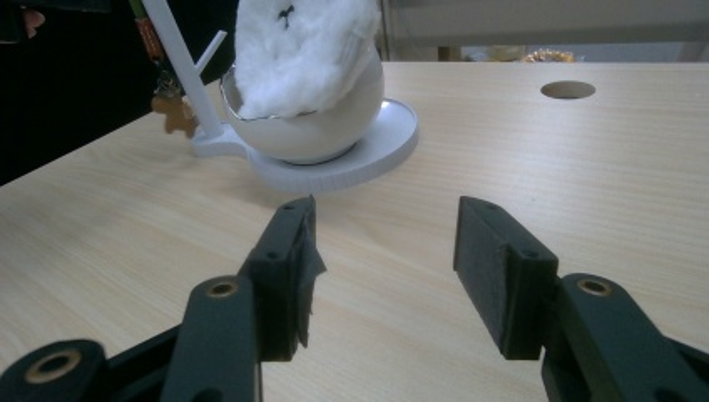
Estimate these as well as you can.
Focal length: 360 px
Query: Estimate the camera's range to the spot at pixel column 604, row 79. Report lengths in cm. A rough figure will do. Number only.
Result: 38
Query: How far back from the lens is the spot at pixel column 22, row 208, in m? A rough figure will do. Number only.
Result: 0.37
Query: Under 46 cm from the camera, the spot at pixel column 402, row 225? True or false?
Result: true
